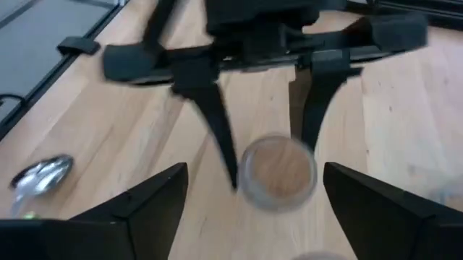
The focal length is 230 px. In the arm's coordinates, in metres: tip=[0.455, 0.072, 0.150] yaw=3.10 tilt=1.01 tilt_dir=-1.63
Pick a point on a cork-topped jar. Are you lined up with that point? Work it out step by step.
Cork-topped jar: pixel (278, 172)
Spot straight below the gripper: (253, 177)
Error right in the picture ~ 0.013 m
Error up in the picture ~ 0.003 m
Picture right, in the arm's axes = (cos(yaw), sin(yaw)) = (cos(3.10), sin(3.10)) = (-0.999, 0.042)
Picture up, in the arm's axes = (-sin(yaw), cos(yaw)) = (-0.042, -0.999)
Move = error right * picture right + error up * picture up = 0.013 * (-0.999, 0.042) + 0.003 * (-0.042, -0.999) = (-0.013, -0.002) m
Target = tip + move = (0.455, 0.072) + (-0.013, -0.002) = (0.442, 0.070) m
Distance to move = sqrt((-0.013)**2 + (-0.002)**2) = 0.013 m
Lined up (within 0.02 m)? 0.013 < 0.02, so yes
